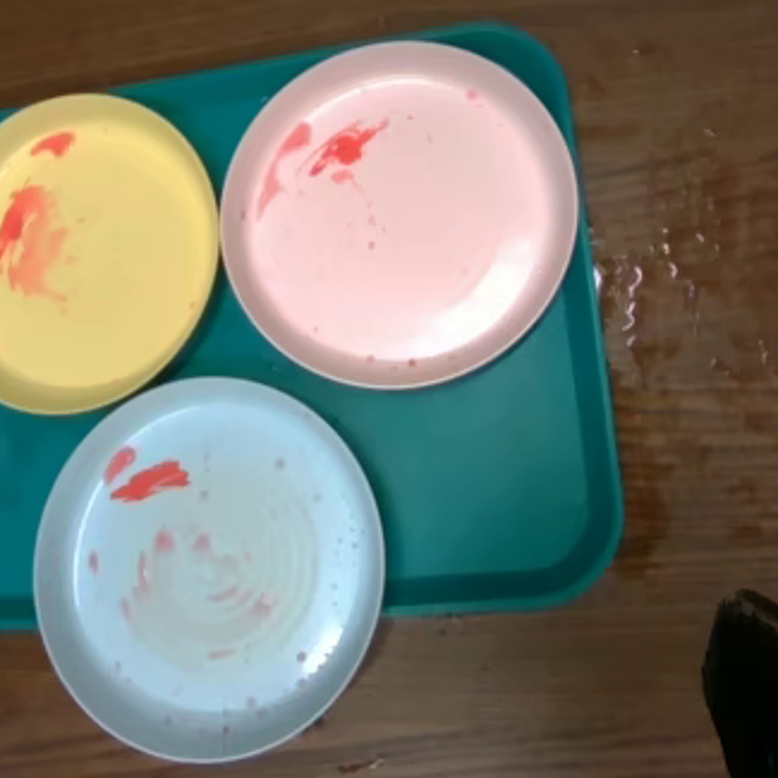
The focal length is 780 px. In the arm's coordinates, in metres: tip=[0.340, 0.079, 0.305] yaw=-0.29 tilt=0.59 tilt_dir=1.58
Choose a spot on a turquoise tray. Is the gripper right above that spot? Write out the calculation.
Turquoise tray: at (484, 451)
Going straight down, the gripper lands at: (449, 489)
Offset right in the image ≈ 0.018 m
Offset up in the image ≈ 0.020 m
Image right, in the arm's axes = (cos(yaw), sin(yaw)) = (cos(-0.29), sin(-0.29)) = (0.958, -0.286)
Image up, in the arm's axes = (-sin(yaw), cos(yaw)) = (0.286, 0.958)
Move = offset right × image right + offset up × image up = 0.018 × (0.958, -0.286) + 0.020 × (0.286, 0.958) = (0.023, 0.014) m
Goal = tip + move = (0.340, 0.079) + (0.023, 0.014) = (0.363, 0.093) m
Distance to move = √(0.023² + 0.014²) = 0.027 m
Lined up (within 0.02 m)? 0.027 ≥ 0.02, so no
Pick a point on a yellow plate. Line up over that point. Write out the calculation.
Yellow plate: at (68, 252)
Going straight down, the gripper lands at: (449, 489)
Offset right in the image ≈ -0.220 m
Offset up in the image ≈ 0.134 m
Image right, in the arm's axes = (cos(yaw), sin(yaw)) = (cos(-0.29), sin(-0.29)) = (0.958, -0.286)
Image up, in the arm's axes = (-sin(yaw), cos(yaw)) = (0.286, 0.958)
Move = offset right × image right + offset up × image up = -0.220 × (0.958, -0.286) + 0.134 × (0.286, 0.958) = (-0.172, 0.191) m
Goal = tip + move = (0.340, 0.079) + (-0.172, 0.191) = (0.168, 0.270) m
Distance to move = √((-0.172)² + 0.191²) = 0.257 m
Lined up before the move (within 0.02 m)? 0.257 ≥ 0.02, so no
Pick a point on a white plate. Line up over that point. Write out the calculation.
White plate: at (207, 551)
Going straight down, the gripper lands at: (449, 489)
Offset right in the image ≈ -0.126 m
Offset up in the image ≈ -0.033 m
Image right, in the arm's axes = (cos(yaw), sin(yaw)) = (cos(-0.29), sin(-0.29)) = (0.958, -0.286)
Image up, in the arm's axes = (-sin(yaw), cos(yaw)) = (0.286, 0.958)
Move = offset right × image right + offset up × image up = -0.126 × (0.958, -0.286) + (-0.033) × (0.286, 0.958) = (-0.130, 0.004) m
Goal = tip + move = (0.340, 0.079) + (-0.130, 0.004) = (0.210, 0.083) m
Distance to move = √((-0.130)² + 0.004²) = 0.130 m
Lined up before the move (within 0.02 m)? 0.130 ≥ 0.02, so no
